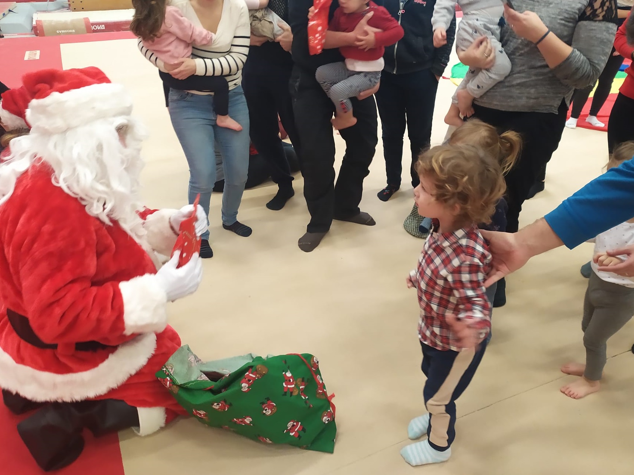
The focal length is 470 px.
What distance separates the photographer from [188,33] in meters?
2.07

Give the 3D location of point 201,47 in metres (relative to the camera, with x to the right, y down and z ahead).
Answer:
(-0.53, -0.88, 2.17)

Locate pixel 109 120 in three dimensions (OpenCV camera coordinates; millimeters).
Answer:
(-560, -317, 1272)

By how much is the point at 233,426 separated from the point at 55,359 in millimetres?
591

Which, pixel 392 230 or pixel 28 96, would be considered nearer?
pixel 28 96

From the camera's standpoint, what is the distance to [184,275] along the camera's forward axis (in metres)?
1.36

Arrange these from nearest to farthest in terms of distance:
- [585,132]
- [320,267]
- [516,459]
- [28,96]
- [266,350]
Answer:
[28,96]
[516,459]
[266,350]
[320,267]
[585,132]

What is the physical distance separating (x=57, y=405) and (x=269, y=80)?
6.00 feet

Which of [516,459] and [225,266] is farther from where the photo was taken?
[225,266]

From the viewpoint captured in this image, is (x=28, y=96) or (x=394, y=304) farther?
(x=394, y=304)

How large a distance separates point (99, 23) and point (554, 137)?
6989mm

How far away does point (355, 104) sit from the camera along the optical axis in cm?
241

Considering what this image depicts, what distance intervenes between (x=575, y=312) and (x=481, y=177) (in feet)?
4.34

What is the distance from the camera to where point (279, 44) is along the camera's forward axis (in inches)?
97.3

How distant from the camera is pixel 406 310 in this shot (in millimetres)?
2177

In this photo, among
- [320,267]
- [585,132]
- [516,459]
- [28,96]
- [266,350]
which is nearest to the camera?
[28,96]

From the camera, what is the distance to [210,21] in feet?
7.13

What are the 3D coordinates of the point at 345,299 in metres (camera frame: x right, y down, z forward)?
(0.14, 0.30, 2.25)

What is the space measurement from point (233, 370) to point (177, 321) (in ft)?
1.80

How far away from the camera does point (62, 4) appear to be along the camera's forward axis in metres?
7.55

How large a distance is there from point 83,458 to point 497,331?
1667 mm

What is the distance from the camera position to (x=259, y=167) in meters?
3.19

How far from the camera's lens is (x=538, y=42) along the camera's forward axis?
66.2 inches
